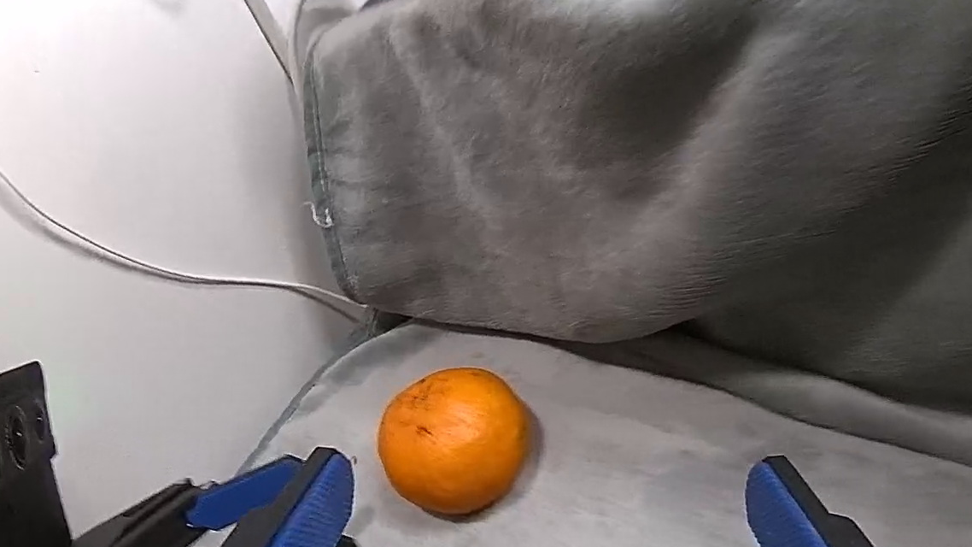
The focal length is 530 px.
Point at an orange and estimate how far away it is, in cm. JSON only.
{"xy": [453, 435], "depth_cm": 21.4}
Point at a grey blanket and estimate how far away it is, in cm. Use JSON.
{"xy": [875, 110], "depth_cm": 11.0}
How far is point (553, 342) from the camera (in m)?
0.298
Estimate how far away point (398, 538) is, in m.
0.237
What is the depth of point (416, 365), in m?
0.326
